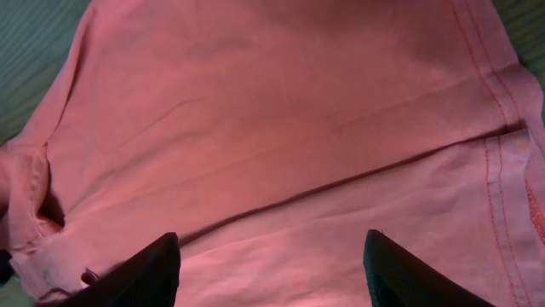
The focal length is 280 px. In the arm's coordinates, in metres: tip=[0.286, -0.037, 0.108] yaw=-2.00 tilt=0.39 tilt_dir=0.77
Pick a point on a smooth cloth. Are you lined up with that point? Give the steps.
Smooth cloth: pixel (281, 128)
Spot straight below the gripper: (329, 156)
Error right in the image ≈ -0.037 m
Error up in the image ≈ 0.018 m
Image right, in the arm's axes = (cos(yaw), sin(yaw)) = (cos(-2.00), sin(-2.00)) = (-0.416, -0.909)
Image up, in the arm's axes = (-sin(yaw), cos(yaw)) = (0.909, -0.416)
Move = error right × image right + error up × image up = -0.037 × (-0.416, -0.909) + 0.018 × (0.909, -0.416) = (0.032, 0.026) m
New position = tip + move = (0.286, -0.037) + (0.032, 0.026) = (0.318, -0.011) m
Distance to move = √(0.032² + 0.026²) = 0.041 m
Lined up (within 0.02 m)? 0.041 ≥ 0.02, so no
